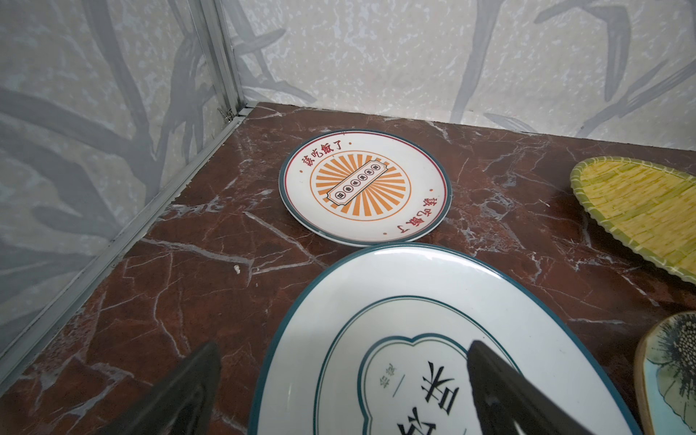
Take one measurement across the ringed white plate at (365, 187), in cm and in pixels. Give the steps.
True span ≈ 17.7 cm
Edges: (281, 197), (447, 176)
Span in the image = √((447 - 281)² + (197 - 176)²) = 167 px
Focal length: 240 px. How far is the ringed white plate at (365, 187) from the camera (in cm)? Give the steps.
Distance = focal length · true span / span in the image = 240 · 17.7 / 167 = 25.4 cm
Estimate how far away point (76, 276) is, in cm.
24.5
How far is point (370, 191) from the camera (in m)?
0.264
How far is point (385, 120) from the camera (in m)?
0.383
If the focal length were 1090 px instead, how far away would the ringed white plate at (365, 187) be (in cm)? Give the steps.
Distance = focal length · true span / span in the image = 1090 · 17.7 / 167 = 115.5 cm
